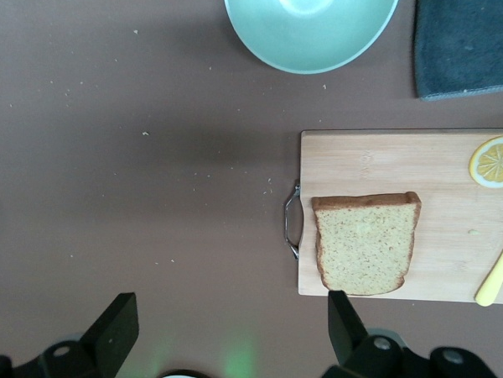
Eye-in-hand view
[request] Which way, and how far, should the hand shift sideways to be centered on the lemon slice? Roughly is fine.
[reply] right by 26 centimeters
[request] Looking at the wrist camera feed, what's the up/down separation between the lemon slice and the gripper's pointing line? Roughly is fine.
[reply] up by 6 centimeters
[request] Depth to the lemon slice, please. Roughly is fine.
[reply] 33 centimeters
